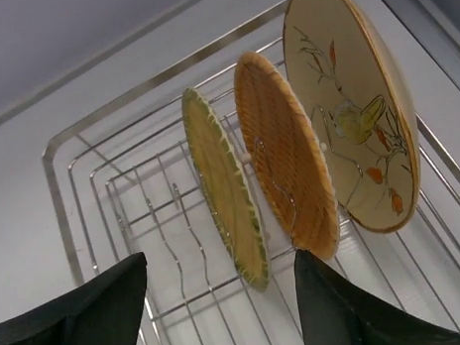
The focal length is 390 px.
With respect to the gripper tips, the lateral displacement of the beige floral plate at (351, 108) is 0.097 m right.
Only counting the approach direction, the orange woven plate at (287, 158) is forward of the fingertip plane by 0.172 m.
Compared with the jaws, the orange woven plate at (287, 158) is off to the right.
